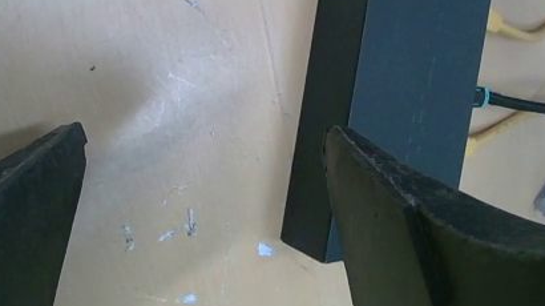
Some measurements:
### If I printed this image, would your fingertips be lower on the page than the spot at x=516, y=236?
no

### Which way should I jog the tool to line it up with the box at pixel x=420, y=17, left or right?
right

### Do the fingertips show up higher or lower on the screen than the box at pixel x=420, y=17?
lower

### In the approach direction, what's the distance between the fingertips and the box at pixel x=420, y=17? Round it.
8 cm

